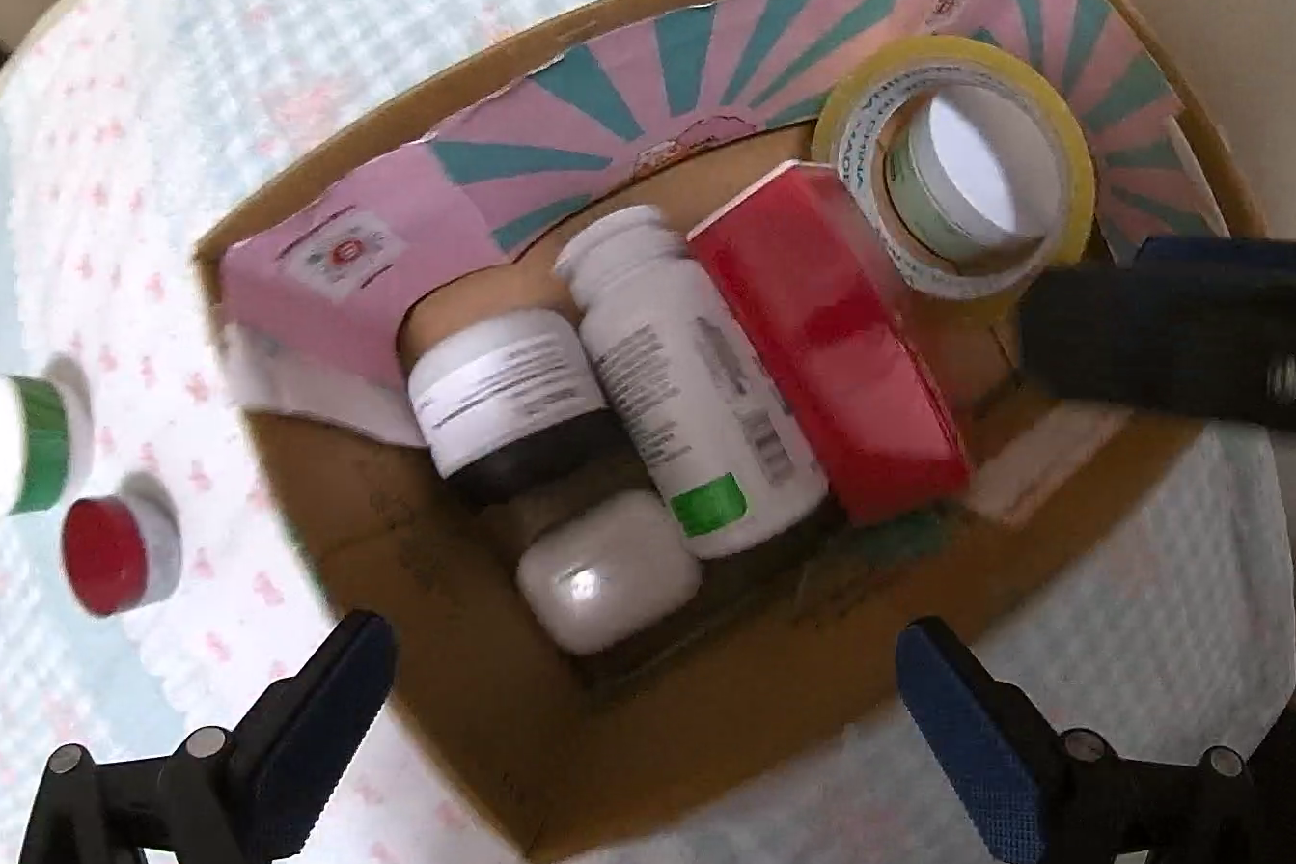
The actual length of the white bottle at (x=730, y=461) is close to 11.2 centimeters.
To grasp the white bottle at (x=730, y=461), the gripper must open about 4.5 centimeters.
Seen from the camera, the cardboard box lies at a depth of 15.7 centimeters.
